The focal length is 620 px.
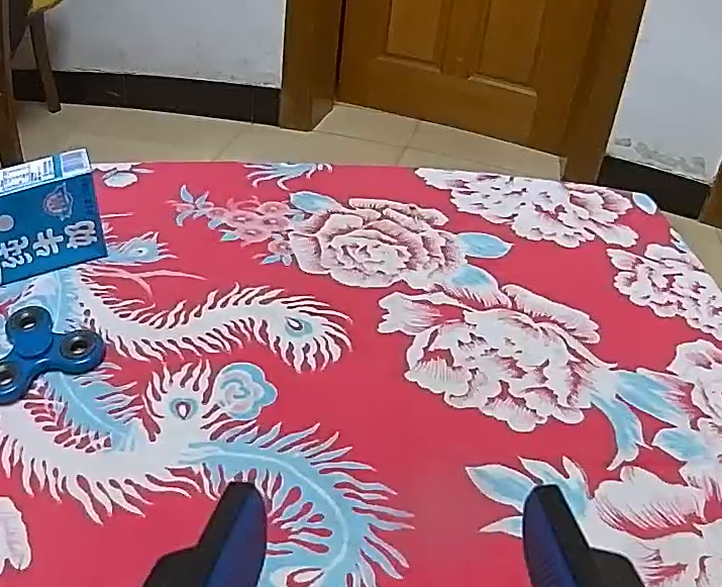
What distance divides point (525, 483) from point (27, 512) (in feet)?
0.751

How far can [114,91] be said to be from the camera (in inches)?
77.55

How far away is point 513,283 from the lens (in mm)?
395

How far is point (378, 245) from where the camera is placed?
0.418m

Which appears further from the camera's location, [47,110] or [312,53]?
[47,110]

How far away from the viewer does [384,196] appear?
1.551ft

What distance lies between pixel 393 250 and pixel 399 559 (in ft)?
0.736

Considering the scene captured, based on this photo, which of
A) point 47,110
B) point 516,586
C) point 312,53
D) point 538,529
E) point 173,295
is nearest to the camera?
point 538,529

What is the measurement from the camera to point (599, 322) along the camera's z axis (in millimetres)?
371

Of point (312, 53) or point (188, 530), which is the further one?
point (312, 53)

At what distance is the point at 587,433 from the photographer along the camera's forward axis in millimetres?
296

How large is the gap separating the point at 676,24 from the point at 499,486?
1600 mm

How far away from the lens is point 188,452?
272mm

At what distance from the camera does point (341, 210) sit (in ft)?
1.481

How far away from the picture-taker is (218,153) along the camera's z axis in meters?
1.749

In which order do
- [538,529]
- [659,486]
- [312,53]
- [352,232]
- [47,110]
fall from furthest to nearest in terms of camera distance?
1. [47,110]
2. [312,53]
3. [352,232]
4. [659,486]
5. [538,529]

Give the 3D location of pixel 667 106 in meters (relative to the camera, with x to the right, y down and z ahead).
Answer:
(0.856, -0.544, 1.549)

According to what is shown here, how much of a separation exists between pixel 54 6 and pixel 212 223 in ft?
5.743

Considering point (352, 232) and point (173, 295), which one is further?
point (352, 232)

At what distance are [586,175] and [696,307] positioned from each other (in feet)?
4.768

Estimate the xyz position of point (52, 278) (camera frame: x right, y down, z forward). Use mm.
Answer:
(-199, -12, 366)

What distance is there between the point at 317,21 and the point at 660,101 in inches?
41.15

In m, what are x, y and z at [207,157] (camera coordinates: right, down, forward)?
(-0.444, -0.396, 1.730)
